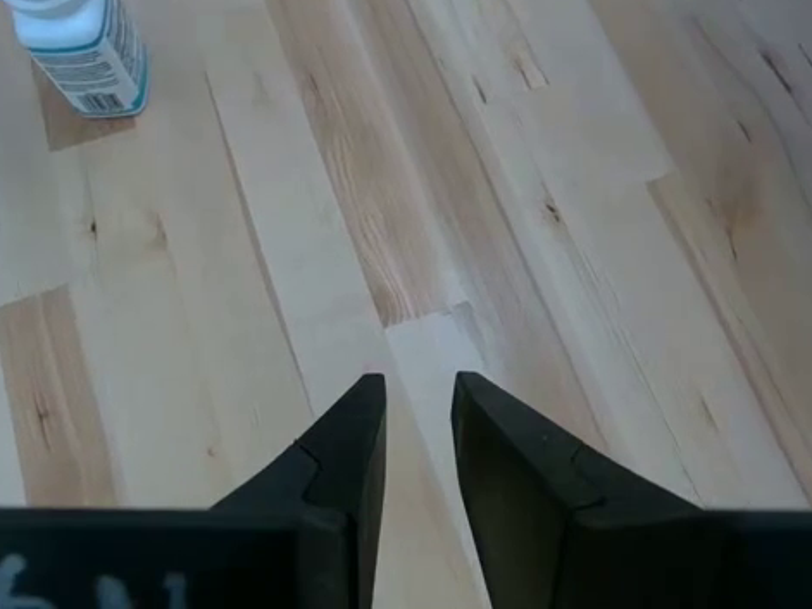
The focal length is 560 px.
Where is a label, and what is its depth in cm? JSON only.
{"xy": [95, 71], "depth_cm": 25.5}
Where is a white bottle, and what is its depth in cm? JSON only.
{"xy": [73, 23], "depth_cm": 23.0}
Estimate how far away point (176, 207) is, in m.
0.284
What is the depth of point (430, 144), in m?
0.294
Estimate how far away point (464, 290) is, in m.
0.274
